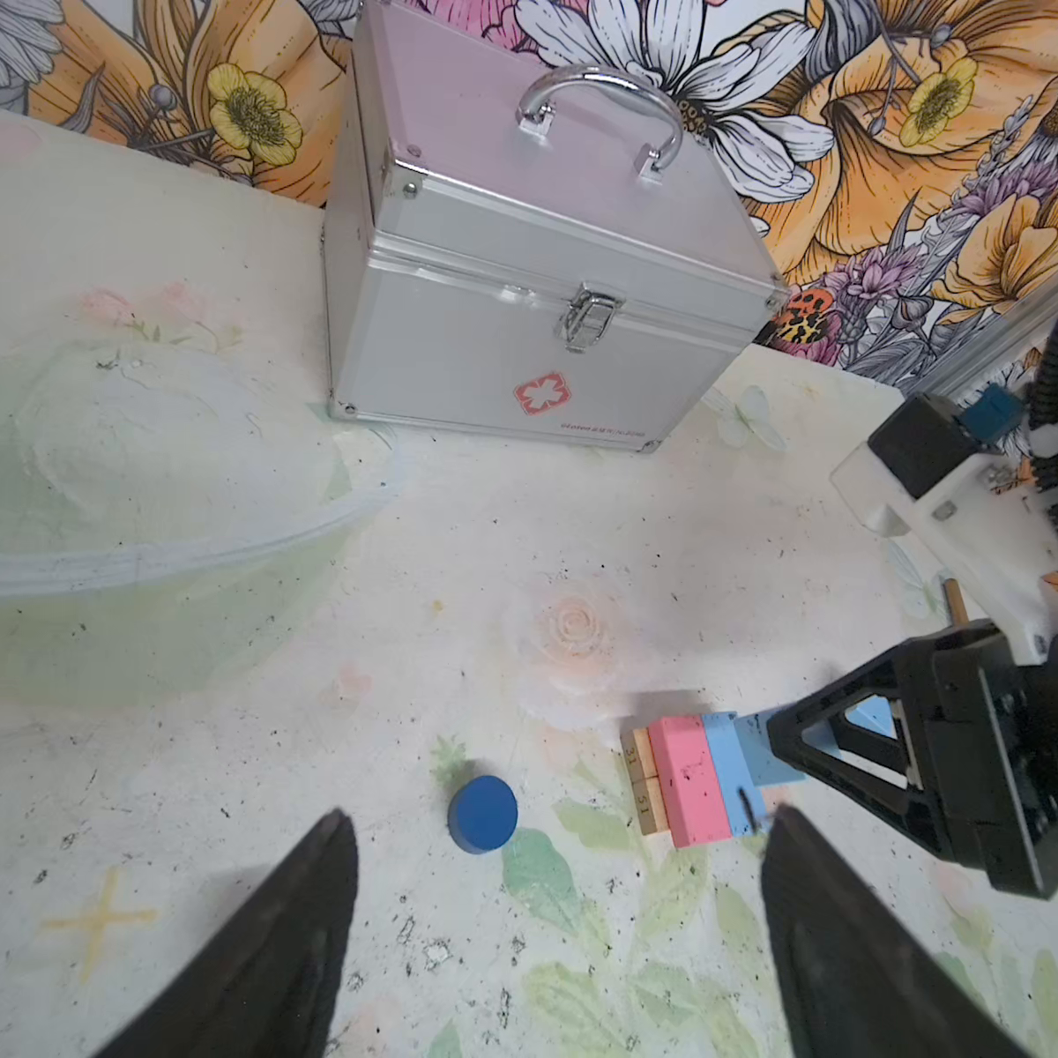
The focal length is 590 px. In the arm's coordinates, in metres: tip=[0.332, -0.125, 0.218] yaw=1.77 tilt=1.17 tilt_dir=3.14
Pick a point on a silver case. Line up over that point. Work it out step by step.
Silver case: pixel (482, 222)
Going straight down, the gripper lands at: (339, 945)
Offset right in the image: about -0.015 m, ignoring height (the point only appears right of the landing spot because of the viewpoint)
Offset up in the image: about 0.255 m
Image right, in the arm's axes = (cos(yaw), sin(yaw)) = (cos(1.77), sin(1.77)) = (-0.198, 0.980)
Image up, in the arm's axes = (-sin(yaw), cos(yaw)) = (-0.980, -0.198)
Move = offset right * image right + offset up * image up = -0.015 * (-0.198, 0.980) + 0.255 * (-0.980, -0.198) = (-0.247, -0.065) m
New position = tip + move = (0.332, -0.125) + (-0.247, -0.065) = (0.085, -0.190) m
Length of the move = sqrt((-0.247)^2 + (-0.065)^2) = 0.255 m
Lined up to begin with (within 0.02 m)? 0.255 >= 0.02, so no
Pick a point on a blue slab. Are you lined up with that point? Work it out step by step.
Blue slab: pixel (735, 780)
Going straight down, the gripper lands at: (339, 945)
Offset right in the image: about 0.192 m
Offset up in the image: about 0.072 m
Image right, in the arm's axes = (cos(yaw), sin(yaw)) = (cos(1.77), sin(1.77)) = (-0.198, 0.980)
Image up, in the arm's axes = (-sin(yaw), cos(yaw)) = (-0.980, -0.198)
Move = offset right * image right + offset up * image up = 0.192 * (-0.198, 0.980) + 0.072 * (-0.980, -0.198) = (-0.109, 0.174) m
New position = tip + move = (0.332, -0.125) + (-0.109, 0.174) = (0.223, 0.049) m
Length of the move = sqrt((-0.109)^2 + 0.174^2) = 0.205 m
Lined up (within 0.02 m)? 0.205 >= 0.02, so no
